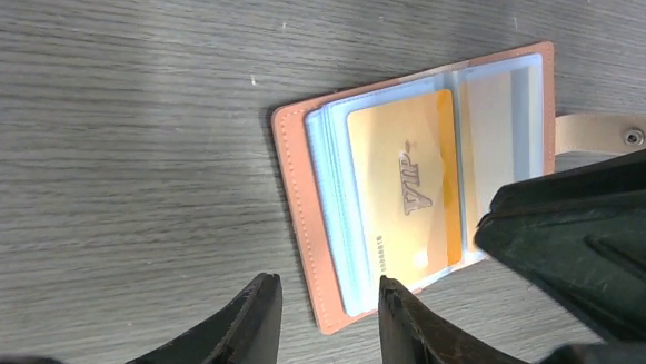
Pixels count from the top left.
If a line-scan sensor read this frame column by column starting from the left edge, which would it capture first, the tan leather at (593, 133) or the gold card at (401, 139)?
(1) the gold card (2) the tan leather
(1) the gold card
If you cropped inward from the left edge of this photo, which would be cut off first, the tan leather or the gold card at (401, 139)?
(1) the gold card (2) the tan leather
(1) the gold card
